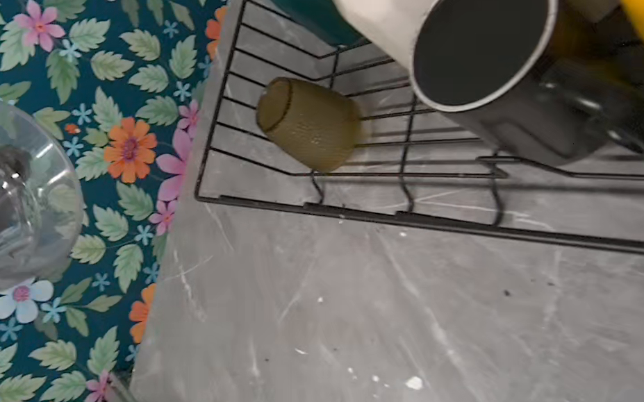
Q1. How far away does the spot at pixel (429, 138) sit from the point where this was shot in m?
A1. 0.422 m

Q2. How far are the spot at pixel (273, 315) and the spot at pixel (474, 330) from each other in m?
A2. 0.217 m

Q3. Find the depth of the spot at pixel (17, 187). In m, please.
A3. 0.209 m

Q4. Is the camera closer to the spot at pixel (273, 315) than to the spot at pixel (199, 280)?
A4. yes

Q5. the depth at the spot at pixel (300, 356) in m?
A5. 0.464 m

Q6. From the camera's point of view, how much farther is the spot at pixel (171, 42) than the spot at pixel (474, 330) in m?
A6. 0.441 m

